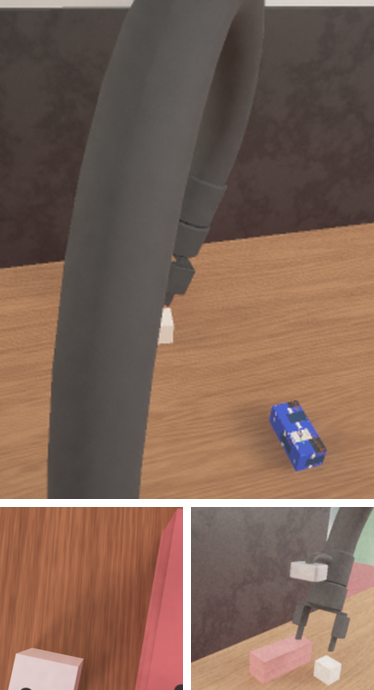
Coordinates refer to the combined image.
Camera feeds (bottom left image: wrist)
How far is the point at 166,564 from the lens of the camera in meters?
0.136

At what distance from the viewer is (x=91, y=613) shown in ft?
0.577

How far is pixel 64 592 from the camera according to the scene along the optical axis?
0.584ft

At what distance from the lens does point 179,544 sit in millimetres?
133

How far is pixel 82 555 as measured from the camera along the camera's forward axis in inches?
7.06

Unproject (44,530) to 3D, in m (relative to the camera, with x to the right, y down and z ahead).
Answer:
(-0.031, -0.045, 0.182)

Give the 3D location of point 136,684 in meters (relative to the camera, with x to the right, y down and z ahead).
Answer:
(0.027, 0.052, 0.167)

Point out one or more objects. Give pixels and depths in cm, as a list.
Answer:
- block (45,680): 14.4 cm

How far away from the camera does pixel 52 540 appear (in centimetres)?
18.1

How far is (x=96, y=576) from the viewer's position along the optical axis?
0.178m

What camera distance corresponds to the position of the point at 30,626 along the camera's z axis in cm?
17.8
